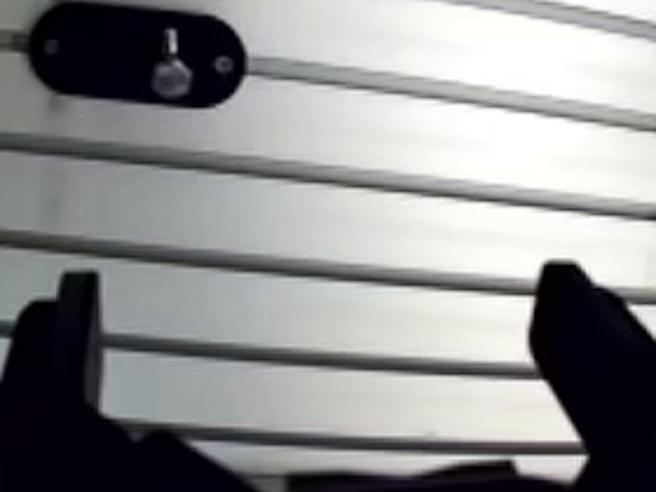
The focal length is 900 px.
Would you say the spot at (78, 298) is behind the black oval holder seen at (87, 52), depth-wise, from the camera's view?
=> nope
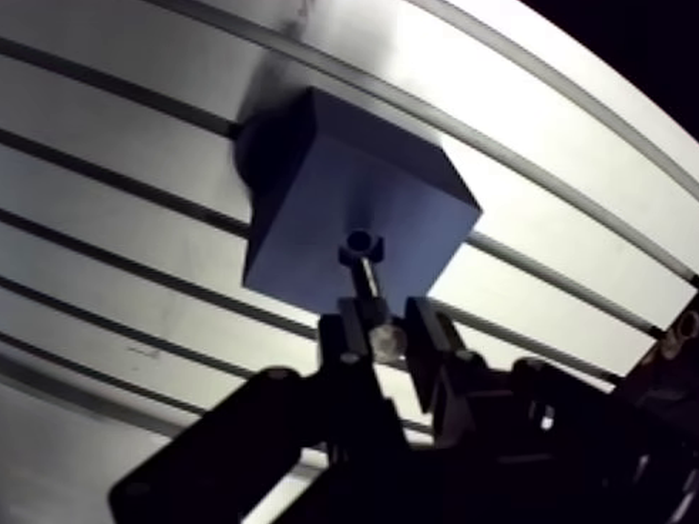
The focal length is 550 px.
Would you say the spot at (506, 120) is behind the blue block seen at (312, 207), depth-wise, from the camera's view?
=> yep
